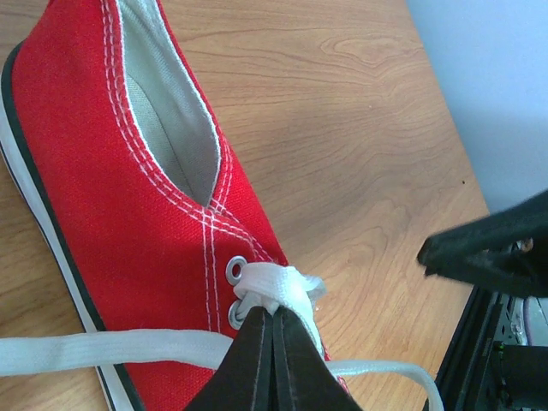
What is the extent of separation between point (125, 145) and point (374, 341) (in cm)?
23.0

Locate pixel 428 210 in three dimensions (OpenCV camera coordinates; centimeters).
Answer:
(18.2, 0.3, 38.6)

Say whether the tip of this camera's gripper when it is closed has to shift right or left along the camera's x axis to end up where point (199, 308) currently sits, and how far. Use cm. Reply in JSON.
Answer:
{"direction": "left", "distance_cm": 2.2}

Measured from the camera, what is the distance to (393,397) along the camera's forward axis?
0.818ft

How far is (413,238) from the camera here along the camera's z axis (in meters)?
0.341

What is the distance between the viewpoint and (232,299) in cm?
10.6

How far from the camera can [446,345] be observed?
1.084 feet

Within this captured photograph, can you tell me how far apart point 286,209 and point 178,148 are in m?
0.104

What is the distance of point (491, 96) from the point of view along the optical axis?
1.833 feet

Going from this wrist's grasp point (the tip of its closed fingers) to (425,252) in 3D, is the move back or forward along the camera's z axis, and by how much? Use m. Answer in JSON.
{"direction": "forward", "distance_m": 0.030}

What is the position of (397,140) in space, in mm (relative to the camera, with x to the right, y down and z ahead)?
(143, -75, 376)

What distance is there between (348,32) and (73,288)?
36.2 cm

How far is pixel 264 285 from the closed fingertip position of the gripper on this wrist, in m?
0.012

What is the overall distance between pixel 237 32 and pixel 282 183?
0.112 meters

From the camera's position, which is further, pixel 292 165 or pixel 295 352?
pixel 292 165

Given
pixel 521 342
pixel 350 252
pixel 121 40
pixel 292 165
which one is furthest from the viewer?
pixel 521 342

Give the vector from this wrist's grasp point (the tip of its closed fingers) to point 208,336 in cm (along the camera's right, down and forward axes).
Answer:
(-2.0, 0.5, 0.6)

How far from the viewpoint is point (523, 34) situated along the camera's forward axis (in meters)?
0.512

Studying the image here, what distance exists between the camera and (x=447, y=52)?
57.8 cm

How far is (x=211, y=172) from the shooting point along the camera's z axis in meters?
0.125

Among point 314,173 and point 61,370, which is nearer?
point 61,370

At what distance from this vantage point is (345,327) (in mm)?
233

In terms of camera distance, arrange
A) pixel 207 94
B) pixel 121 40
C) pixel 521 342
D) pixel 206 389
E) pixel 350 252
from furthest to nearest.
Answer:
pixel 521 342, pixel 350 252, pixel 207 94, pixel 121 40, pixel 206 389

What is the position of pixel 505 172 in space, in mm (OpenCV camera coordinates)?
(412, -61, 581)

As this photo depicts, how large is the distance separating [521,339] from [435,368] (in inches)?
10.72

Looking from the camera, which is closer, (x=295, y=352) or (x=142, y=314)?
(x=295, y=352)

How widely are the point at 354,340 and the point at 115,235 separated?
7.57 inches
